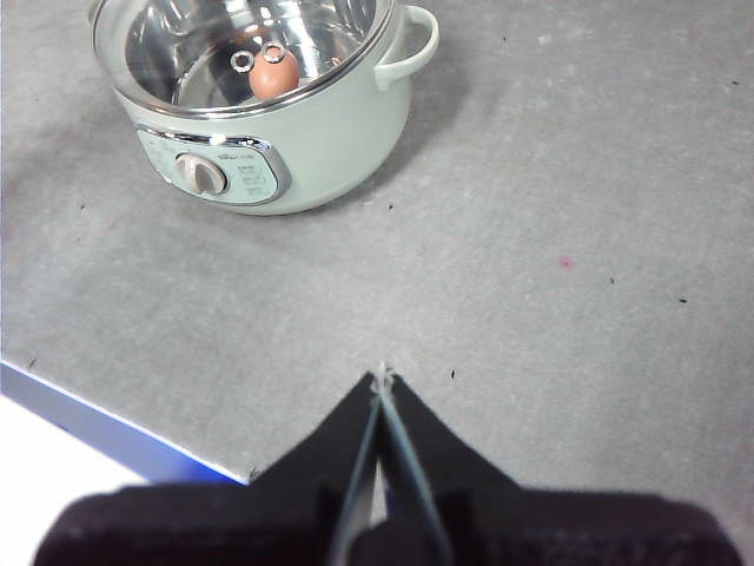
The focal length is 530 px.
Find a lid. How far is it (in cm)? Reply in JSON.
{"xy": [236, 53], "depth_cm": 49.2}
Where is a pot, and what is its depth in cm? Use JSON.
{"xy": [265, 130], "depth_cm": 37.6}
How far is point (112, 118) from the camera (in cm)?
56.0
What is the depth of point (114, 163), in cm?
53.2
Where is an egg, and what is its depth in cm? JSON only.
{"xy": [275, 77], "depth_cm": 43.5}
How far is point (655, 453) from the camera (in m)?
0.360
